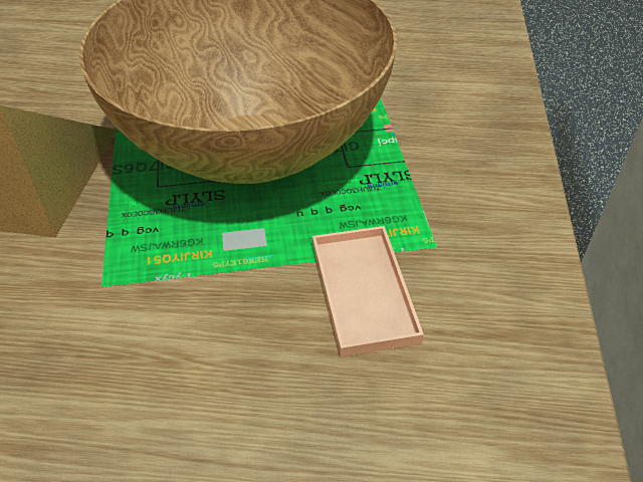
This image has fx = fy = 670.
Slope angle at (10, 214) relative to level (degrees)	90
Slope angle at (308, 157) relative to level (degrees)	61
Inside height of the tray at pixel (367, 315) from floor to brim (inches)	0.3
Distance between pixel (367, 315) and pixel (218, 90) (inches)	11.0
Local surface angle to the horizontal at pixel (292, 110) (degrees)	39
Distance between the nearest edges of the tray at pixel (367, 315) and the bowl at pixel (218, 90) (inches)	2.0
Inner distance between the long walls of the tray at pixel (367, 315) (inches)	2.0
